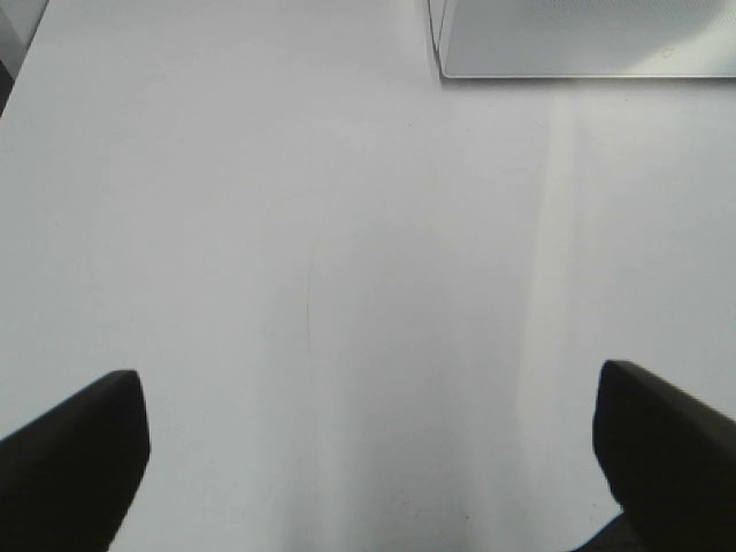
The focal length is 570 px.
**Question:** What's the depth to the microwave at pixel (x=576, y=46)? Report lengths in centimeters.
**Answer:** 44.1 centimeters

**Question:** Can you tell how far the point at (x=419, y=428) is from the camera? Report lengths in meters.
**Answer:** 0.338 meters

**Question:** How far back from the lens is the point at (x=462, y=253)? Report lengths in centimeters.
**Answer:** 39.9 centimeters

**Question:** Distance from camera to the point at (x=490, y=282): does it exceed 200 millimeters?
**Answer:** yes

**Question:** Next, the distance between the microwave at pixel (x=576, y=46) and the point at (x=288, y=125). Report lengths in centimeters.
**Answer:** 23.2 centimeters

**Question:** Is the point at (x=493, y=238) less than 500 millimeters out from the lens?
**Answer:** yes

